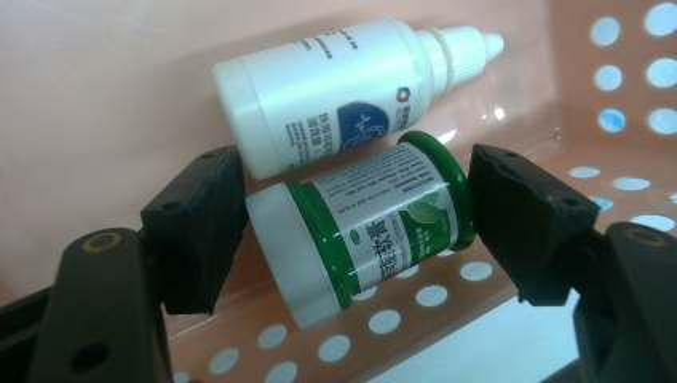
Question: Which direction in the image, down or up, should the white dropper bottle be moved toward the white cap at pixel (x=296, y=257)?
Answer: down

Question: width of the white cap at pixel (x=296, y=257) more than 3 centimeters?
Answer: no

